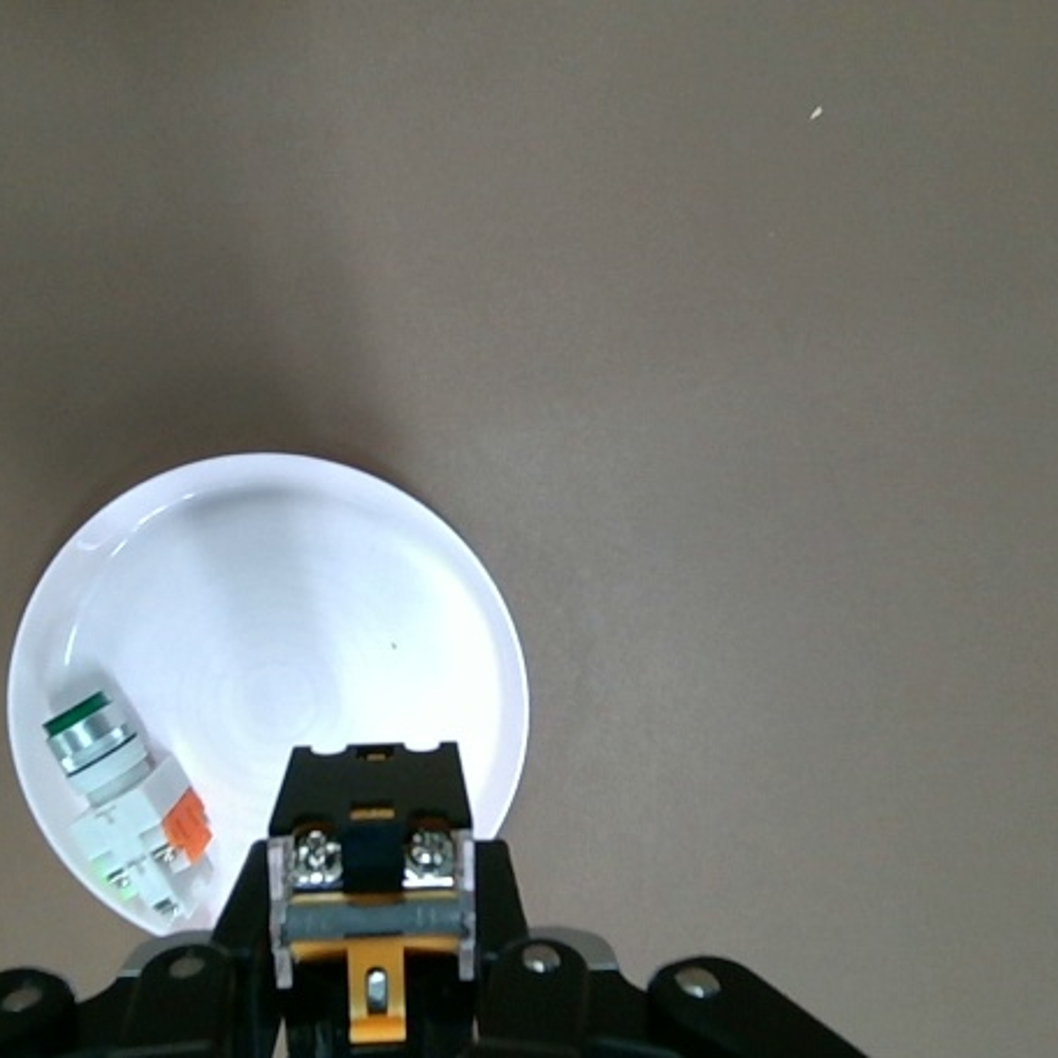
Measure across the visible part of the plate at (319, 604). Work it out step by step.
True size ≈ 18.1 cm
Edge pixels: (12, 753), (502, 600)
Size in pixels = √((502 − 12)² + (753 − 600)²) = 513 px
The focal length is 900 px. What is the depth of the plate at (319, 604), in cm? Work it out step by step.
Distance = focal length × true size ÷ size in pixels = 900 × 18.1 ÷ 513 = 31.8 cm
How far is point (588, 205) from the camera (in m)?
0.322
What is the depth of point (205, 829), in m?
0.325
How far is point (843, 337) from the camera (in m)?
0.330
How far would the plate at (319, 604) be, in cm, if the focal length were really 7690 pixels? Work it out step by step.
Distance = focal length × true size ÷ size in pixels = 7690 × 18.1 ÷ 513 = 271.3 cm
